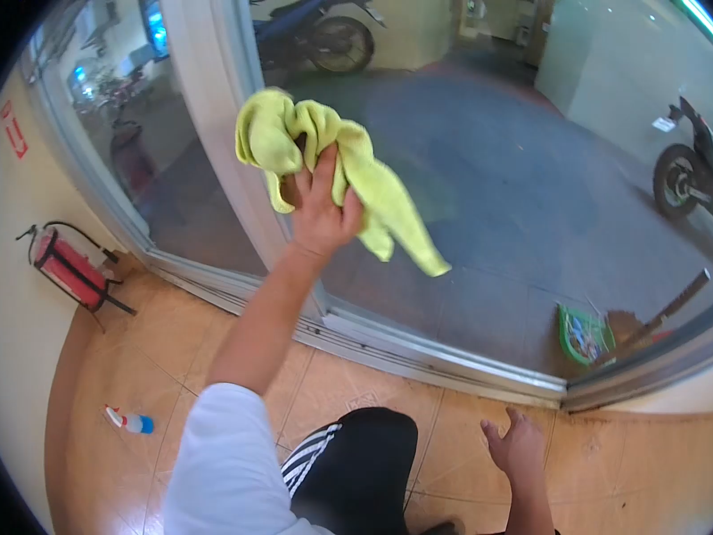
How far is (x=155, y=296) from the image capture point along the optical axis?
100.3cm

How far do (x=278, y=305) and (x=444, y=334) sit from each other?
61.2cm

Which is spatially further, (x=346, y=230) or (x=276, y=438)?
(x=276, y=438)

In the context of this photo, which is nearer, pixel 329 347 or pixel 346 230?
pixel 346 230

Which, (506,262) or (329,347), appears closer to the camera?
(329,347)

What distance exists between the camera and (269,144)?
0.202 meters

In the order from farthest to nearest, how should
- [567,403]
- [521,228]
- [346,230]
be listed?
[521,228], [567,403], [346,230]

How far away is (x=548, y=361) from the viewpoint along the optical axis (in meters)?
0.702

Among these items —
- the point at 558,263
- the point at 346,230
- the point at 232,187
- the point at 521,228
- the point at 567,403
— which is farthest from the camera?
the point at 521,228

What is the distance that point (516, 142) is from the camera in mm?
1445

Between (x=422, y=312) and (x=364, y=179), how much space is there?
66.0cm

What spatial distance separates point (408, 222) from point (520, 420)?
0.377 metres

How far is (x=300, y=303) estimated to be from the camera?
350 mm

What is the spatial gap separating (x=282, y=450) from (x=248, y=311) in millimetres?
535

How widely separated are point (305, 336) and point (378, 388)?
27.6 cm

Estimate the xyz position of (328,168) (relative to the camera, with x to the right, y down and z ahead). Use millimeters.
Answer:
(-30, -103, 271)

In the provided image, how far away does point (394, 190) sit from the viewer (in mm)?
257

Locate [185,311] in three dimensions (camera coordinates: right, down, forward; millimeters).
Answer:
(-677, 165, 919)

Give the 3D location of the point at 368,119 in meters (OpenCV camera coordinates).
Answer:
(0.064, -0.990, 1.649)

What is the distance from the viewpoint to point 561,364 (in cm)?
68.7

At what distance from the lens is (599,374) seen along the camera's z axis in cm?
62.3

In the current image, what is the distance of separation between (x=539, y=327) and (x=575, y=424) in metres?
0.391

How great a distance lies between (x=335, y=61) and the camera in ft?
5.851
